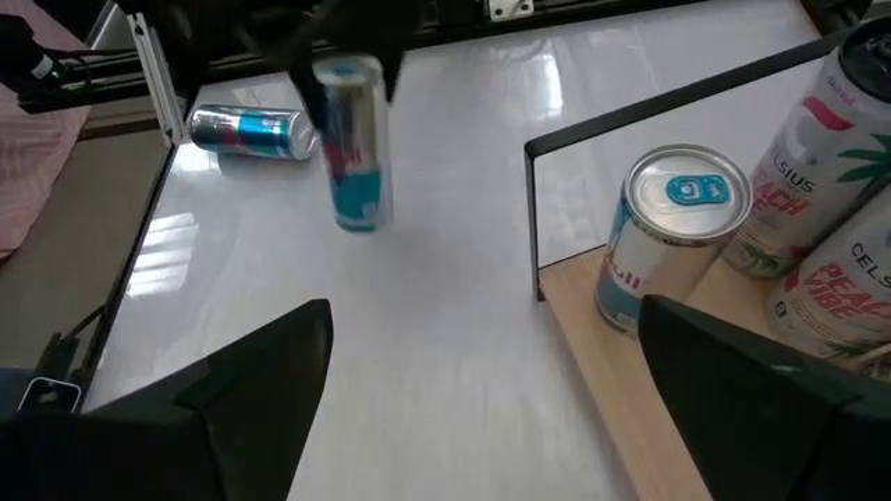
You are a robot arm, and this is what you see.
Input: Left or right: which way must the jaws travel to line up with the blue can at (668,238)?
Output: In this image, the blue can at (668,238) sits on the gripper's right.
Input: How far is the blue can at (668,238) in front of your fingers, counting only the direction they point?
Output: Along the gripper's pointing direction, the blue can at (668,238) lies ahead of the fingertips by 3.4 in.
